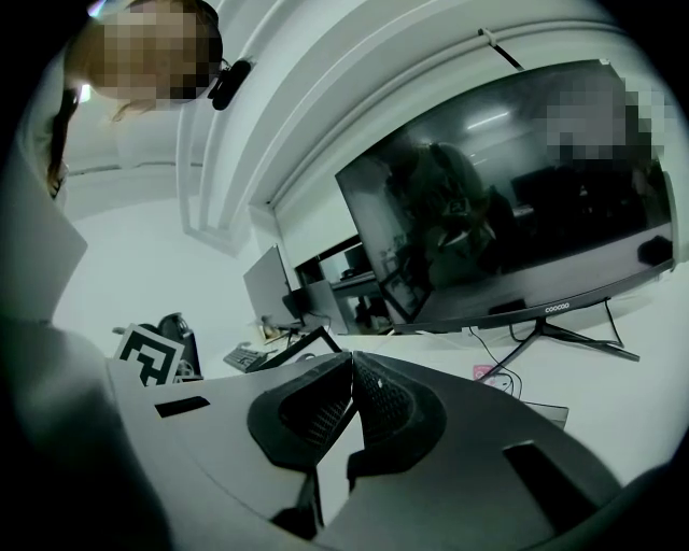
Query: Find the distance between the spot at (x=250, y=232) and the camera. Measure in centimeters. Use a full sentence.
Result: In camera coordinates, the spot at (x=250, y=232) has a depth of 116.7 centimeters.
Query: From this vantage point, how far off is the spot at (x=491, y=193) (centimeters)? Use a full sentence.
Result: Measured from the camera, the spot at (x=491, y=193) is 16.6 centimeters away.
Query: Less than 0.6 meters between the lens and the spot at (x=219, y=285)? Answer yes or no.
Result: No
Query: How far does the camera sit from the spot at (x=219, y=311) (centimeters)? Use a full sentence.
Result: In this image, the depth of the spot at (x=219, y=311) is roughly 135.9 centimeters.
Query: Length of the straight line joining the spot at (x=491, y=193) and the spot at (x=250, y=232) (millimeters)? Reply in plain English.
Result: Straight-line distance, the spot at (x=491, y=193) to the spot at (x=250, y=232): 1439 millimeters.
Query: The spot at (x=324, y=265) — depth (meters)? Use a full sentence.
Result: The spot at (x=324, y=265) appears at a camera distance of 1.114 meters.
